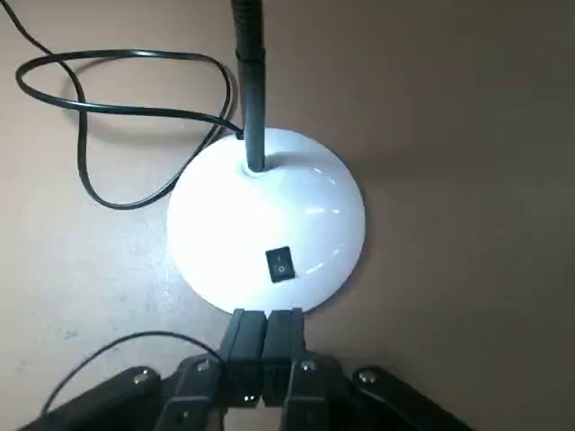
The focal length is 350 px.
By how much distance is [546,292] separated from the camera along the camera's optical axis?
0.25m

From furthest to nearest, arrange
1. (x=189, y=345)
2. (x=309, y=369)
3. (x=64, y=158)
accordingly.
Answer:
(x=64, y=158) → (x=189, y=345) → (x=309, y=369)

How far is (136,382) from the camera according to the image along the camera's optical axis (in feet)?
0.31

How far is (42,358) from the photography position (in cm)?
22.4

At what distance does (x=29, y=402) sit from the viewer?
216mm

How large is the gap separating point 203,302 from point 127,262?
0.200 ft

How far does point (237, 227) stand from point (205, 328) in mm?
71

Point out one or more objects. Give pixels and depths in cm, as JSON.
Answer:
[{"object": "black stem", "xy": [253, 116], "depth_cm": 17.0}]

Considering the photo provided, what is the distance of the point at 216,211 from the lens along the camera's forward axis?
24.2cm

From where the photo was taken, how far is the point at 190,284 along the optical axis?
234mm

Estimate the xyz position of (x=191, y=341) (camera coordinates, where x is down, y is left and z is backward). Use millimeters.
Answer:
(82, 66, -231)

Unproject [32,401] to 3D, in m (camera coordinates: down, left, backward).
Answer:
(0.115, 0.162, -0.217)

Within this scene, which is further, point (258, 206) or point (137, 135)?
point (137, 135)

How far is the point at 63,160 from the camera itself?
0.848ft

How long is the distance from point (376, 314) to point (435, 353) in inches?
1.84

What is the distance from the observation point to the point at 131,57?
11.21 inches

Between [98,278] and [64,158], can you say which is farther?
[64,158]

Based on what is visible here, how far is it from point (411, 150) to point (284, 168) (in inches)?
4.17
